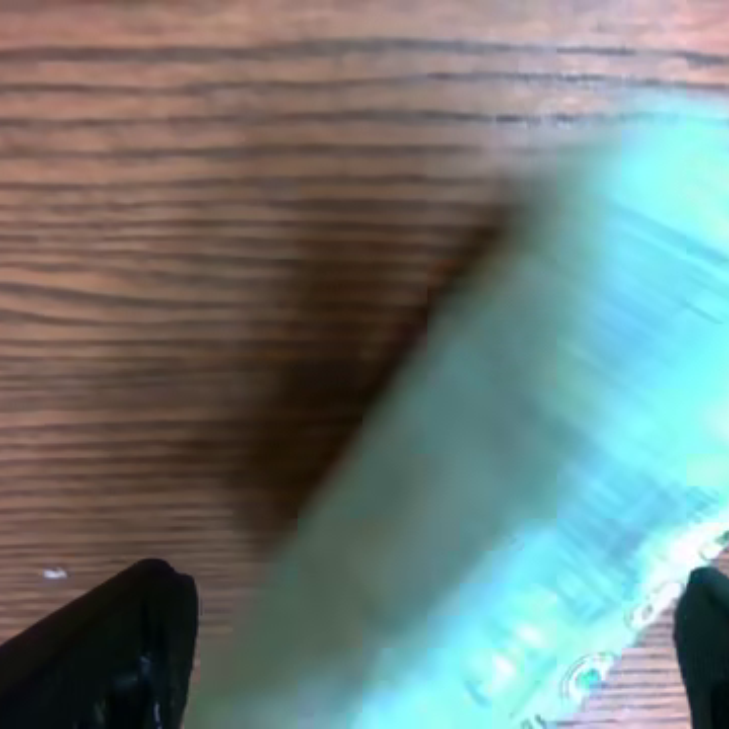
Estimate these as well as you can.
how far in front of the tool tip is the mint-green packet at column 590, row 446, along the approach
3.0 centimetres
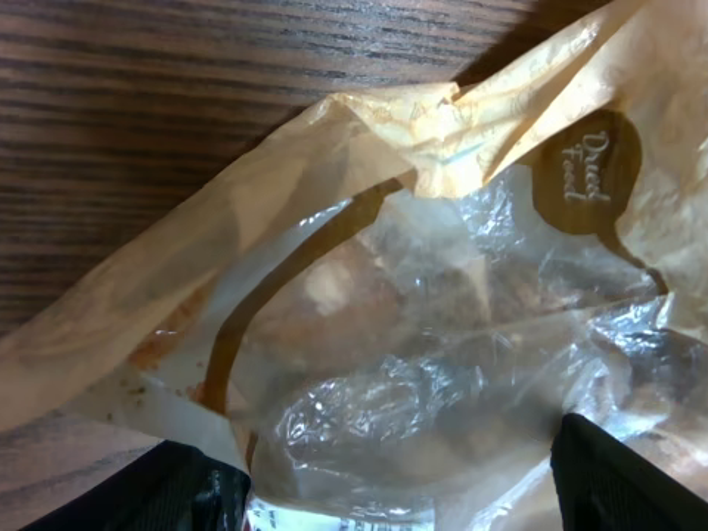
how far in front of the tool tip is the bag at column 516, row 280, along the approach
2.4 centimetres
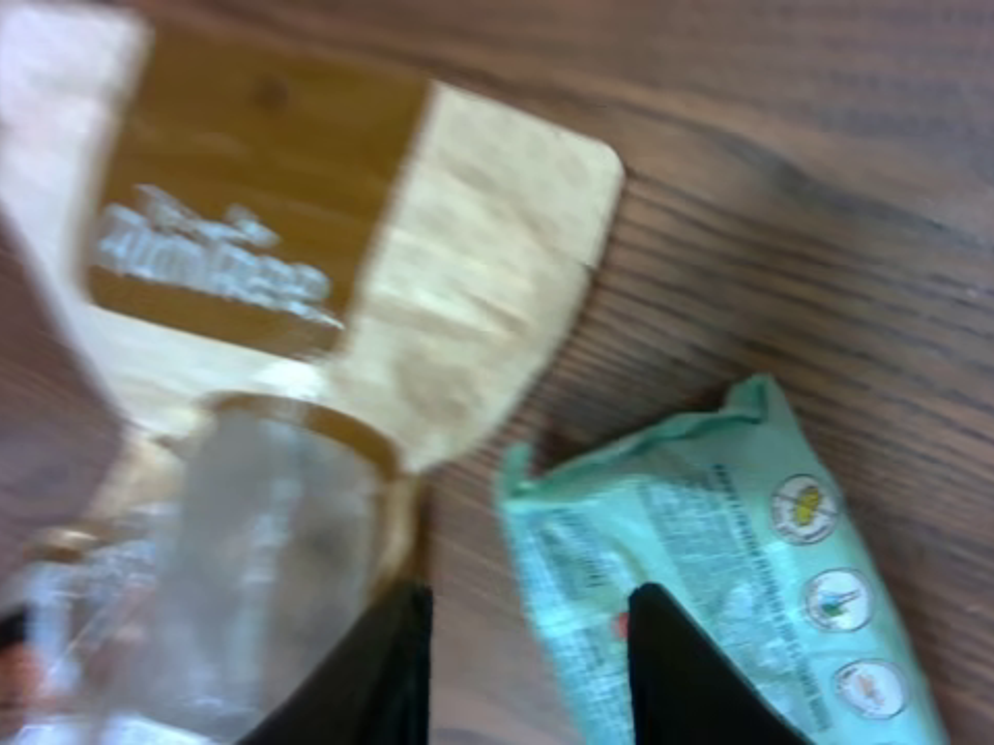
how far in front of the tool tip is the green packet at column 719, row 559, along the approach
3.1 centimetres
